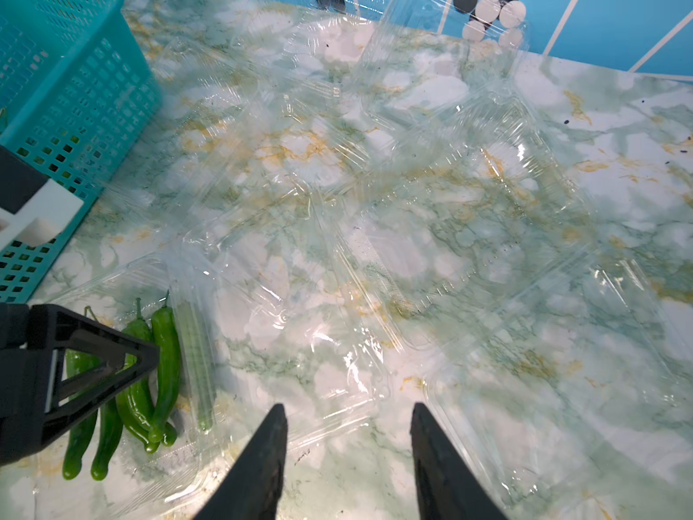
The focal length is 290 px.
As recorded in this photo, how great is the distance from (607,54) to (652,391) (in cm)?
30.3

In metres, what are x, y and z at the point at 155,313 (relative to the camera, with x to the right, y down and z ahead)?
(-0.168, 0.043, 0.251)

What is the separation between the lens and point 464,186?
283 millimetres

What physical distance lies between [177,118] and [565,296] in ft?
1.443

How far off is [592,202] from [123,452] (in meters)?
0.459

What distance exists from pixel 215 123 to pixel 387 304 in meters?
0.276

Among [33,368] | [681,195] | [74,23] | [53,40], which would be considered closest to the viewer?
[33,368]

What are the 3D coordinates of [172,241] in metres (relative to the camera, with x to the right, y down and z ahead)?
(-0.180, -0.019, 0.295)

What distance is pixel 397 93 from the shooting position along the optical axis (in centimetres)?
31.9

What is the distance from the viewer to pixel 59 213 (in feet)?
0.552

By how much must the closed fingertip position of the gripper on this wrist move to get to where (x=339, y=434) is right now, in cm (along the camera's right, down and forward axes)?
(-0.3, 8.1, 13.9)

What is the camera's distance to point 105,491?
23.8cm

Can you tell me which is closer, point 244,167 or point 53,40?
point 244,167

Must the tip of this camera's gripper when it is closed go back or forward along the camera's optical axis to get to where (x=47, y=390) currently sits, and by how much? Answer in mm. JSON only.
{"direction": "forward", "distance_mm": 45}

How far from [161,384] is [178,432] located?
0.042 metres

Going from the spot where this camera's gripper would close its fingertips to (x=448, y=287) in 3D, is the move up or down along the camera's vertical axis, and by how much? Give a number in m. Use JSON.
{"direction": "up", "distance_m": 0.027}

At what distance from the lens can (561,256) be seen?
0.847 feet

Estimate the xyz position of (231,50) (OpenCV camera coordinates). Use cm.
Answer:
(-14.8, -25.3, 36.6)

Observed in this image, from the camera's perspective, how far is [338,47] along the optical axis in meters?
0.347

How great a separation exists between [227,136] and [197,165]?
45 mm

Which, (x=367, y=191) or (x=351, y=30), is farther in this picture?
(x=351, y=30)

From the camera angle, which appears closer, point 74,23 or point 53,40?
point 74,23

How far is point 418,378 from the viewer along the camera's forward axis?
0.241m

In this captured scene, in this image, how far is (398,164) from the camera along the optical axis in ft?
0.969

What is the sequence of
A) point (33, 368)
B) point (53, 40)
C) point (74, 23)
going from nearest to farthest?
point (33, 368)
point (74, 23)
point (53, 40)

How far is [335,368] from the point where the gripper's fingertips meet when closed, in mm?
157

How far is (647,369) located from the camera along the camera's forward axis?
9.06 inches
